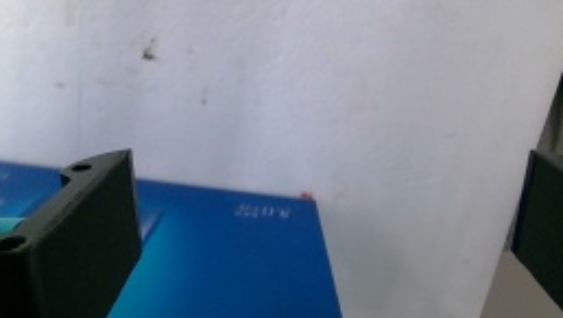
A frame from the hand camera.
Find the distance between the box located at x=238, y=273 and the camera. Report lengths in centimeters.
21.8 centimeters
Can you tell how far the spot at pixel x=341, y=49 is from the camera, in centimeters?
29.2 centimeters
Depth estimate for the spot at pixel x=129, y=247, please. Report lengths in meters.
0.105 meters
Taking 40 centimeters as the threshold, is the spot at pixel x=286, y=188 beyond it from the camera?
no
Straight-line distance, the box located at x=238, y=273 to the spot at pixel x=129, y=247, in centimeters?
11.9 centimeters
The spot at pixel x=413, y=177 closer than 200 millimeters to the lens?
no
